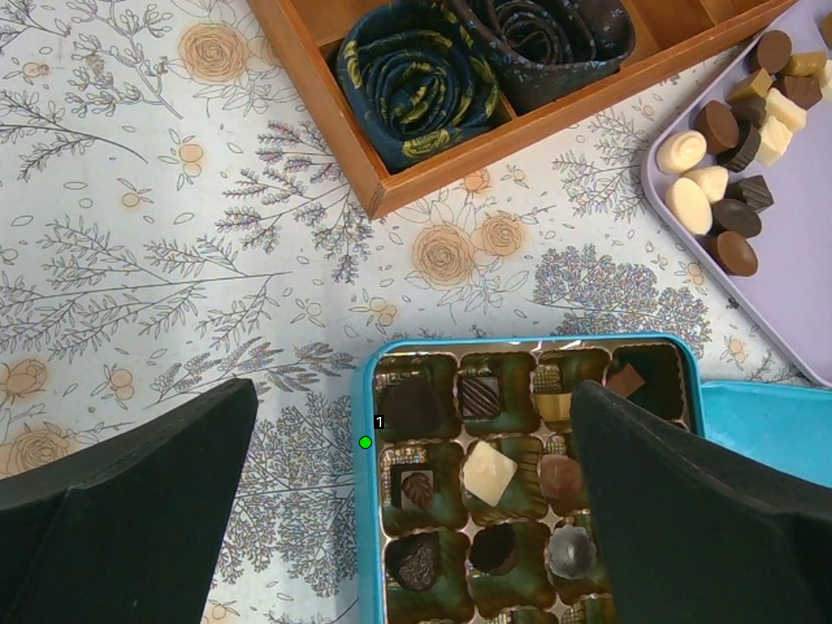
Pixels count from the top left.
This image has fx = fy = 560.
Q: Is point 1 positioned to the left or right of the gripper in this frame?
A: Left.
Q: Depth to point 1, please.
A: 26.4cm.
